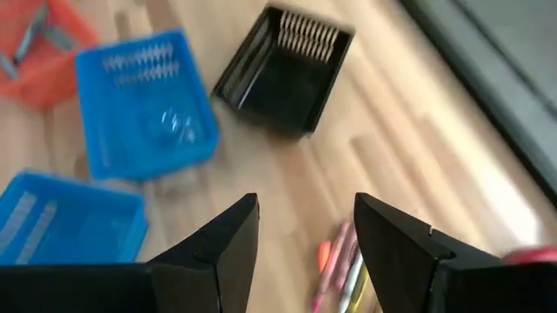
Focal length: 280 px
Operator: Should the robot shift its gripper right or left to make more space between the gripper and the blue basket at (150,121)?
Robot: right
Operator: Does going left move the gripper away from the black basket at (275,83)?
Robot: No.
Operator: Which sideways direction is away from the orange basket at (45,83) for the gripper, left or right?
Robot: right
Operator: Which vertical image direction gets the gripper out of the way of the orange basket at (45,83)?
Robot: down
